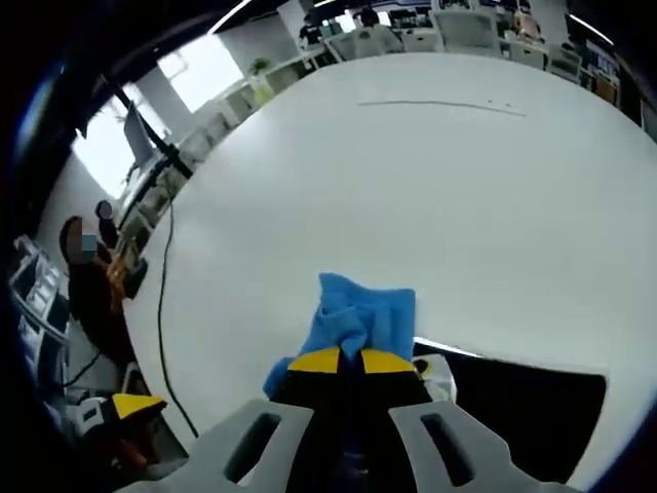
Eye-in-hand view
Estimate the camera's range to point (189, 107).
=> roughly 281.6cm
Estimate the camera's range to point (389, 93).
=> roughly 33.6cm
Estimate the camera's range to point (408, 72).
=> roughly 40.1cm
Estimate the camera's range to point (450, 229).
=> roughly 15.9cm
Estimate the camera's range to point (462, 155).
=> roughly 19.5cm
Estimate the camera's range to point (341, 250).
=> roughly 18.5cm
